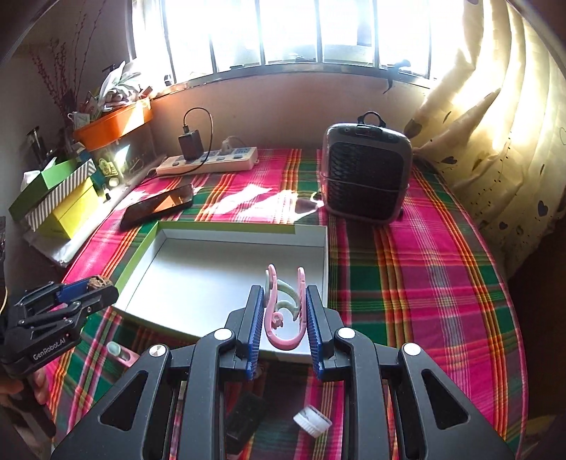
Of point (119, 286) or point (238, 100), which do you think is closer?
point (119, 286)

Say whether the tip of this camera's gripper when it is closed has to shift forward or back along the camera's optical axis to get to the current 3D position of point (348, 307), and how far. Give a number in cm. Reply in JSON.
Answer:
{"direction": "forward", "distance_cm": 8.0}

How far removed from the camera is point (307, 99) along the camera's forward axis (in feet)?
1.477

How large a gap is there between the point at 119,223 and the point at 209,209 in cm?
21.0

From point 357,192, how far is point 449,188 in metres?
0.295

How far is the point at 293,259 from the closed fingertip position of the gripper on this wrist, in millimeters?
129

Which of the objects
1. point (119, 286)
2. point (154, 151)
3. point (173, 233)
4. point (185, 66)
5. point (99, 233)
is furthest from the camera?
point (154, 151)

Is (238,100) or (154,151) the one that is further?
(154,151)

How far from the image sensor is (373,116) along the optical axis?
0.437m

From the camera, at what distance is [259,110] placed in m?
0.492

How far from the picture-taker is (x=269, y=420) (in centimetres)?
13.6

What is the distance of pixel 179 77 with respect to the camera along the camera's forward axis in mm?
458

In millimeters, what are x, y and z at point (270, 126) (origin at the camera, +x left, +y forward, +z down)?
(29, 517, -290)

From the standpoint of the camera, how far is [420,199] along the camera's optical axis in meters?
0.336

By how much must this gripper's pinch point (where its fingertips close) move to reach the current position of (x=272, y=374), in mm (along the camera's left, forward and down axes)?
(9, 38, 86)

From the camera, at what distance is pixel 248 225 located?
0.857 ft

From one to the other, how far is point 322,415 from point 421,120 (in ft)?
1.755

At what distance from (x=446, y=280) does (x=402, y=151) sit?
168 mm

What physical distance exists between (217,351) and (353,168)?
0.244m

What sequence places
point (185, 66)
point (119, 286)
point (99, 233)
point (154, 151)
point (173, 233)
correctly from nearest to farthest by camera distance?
1. point (119, 286)
2. point (173, 233)
3. point (99, 233)
4. point (185, 66)
5. point (154, 151)

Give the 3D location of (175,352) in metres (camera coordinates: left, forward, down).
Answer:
(0.042, 0.070, 0.045)

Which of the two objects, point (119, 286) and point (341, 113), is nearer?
point (119, 286)

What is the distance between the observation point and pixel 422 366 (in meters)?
0.053

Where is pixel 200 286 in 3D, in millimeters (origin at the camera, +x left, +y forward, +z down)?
(95, 240, 58)

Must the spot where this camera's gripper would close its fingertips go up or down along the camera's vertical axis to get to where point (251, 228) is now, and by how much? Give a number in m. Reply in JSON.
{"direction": "up", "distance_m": 0.047}

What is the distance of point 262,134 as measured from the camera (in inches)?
21.06

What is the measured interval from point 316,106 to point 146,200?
0.443 metres
